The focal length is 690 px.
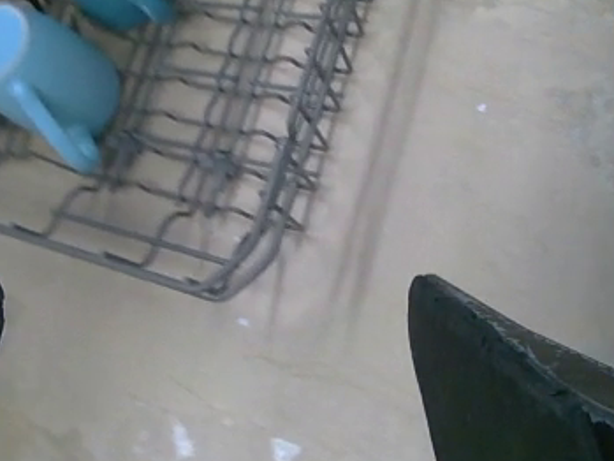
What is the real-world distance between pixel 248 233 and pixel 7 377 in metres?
0.223

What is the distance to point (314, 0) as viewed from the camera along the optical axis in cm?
50.3

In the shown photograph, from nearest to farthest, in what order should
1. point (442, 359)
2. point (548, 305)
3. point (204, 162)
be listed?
point (442, 359) → point (548, 305) → point (204, 162)

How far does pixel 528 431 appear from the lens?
0.094 m

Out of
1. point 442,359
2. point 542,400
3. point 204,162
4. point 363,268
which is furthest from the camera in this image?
point 204,162

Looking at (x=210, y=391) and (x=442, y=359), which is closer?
(x=442, y=359)

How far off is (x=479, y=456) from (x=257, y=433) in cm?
35.1

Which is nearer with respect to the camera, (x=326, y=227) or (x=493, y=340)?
(x=493, y=340)

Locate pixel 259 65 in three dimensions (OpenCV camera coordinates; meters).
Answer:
(-0.035, -0.121, 0.496)

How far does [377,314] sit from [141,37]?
0.287 m

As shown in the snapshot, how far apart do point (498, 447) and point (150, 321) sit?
1.315 ft

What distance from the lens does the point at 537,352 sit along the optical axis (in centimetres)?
10.3

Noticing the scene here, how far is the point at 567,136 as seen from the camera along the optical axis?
440 mm

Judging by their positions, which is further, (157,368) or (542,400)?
(157,368)

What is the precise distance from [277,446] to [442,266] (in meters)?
0.153

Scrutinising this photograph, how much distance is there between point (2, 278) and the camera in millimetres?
518

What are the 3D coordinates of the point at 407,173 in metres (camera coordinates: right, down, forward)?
(0.065, -0.038, 0.459)

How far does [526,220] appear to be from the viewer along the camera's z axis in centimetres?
43.5

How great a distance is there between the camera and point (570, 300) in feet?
1.374

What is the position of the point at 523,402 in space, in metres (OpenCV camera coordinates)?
(0.028, 0.023, 0.095)

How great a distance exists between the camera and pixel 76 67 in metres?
0.465

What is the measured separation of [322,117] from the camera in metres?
0.481

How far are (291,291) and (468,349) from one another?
34.7cm
